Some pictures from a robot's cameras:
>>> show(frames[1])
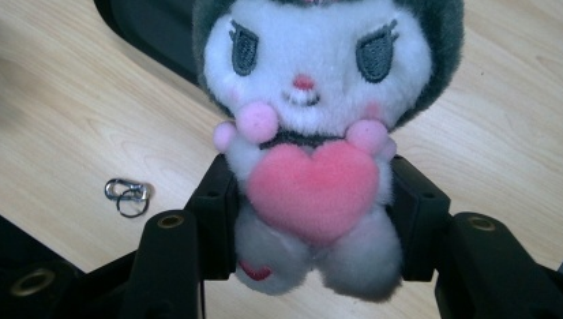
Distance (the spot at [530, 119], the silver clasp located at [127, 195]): 0.410 metres.
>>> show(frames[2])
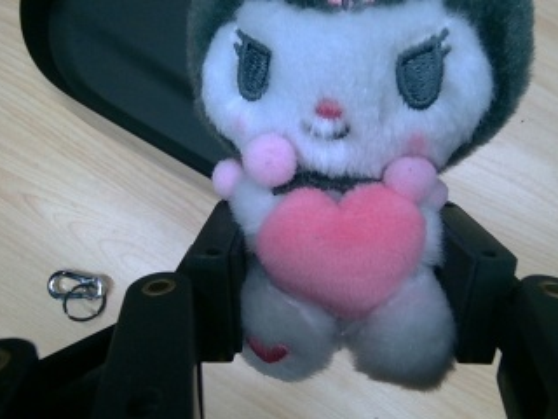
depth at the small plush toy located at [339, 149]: 0.076 metres.
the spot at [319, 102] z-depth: 0.073 metres.
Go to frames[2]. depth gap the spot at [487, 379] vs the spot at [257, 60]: 0.204 metres.
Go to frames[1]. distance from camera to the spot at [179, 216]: 0.073 metres.
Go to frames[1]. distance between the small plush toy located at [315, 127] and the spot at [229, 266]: 0.045 metres.
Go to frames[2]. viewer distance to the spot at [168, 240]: 0.309 metres.
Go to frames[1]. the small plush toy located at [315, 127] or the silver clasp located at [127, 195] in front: The small plush toy.
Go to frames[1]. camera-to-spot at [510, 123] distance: 0.284 metres.
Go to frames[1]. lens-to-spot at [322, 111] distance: 0.077 metres.
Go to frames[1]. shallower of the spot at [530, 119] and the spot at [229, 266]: The spot at [229, 266].
